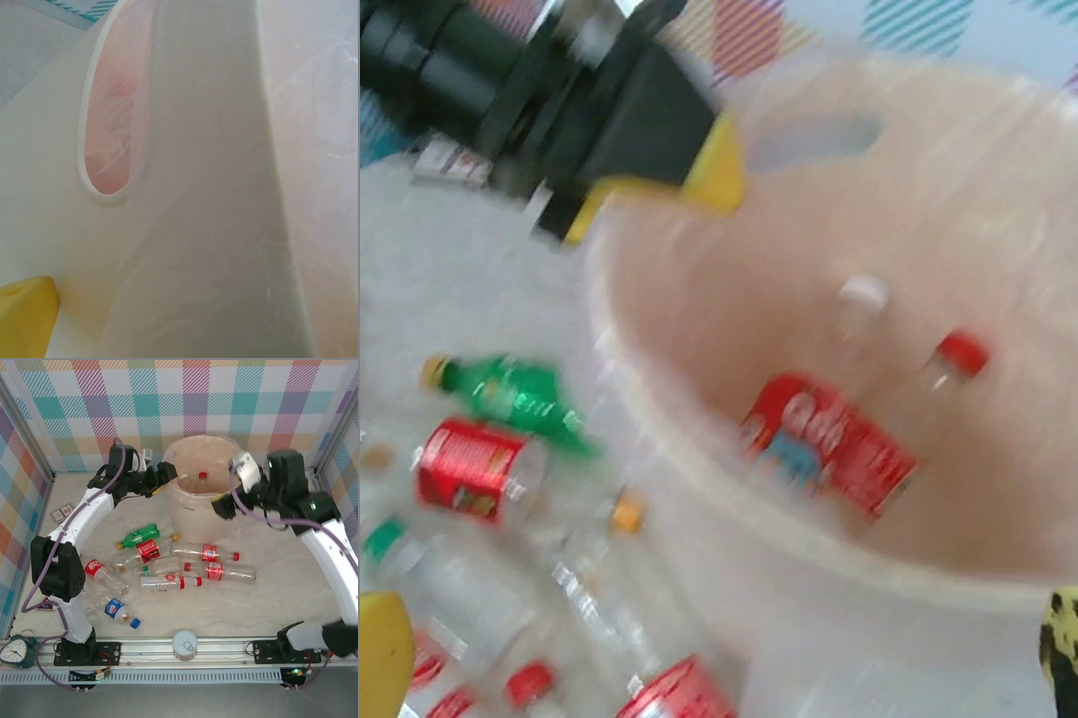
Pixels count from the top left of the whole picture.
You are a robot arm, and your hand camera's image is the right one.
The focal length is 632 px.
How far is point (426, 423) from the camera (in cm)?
52.2
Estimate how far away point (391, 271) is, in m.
0.613
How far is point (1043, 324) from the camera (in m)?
0.348
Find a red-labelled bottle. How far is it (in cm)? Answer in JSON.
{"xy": [827, 446], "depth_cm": 36.2}
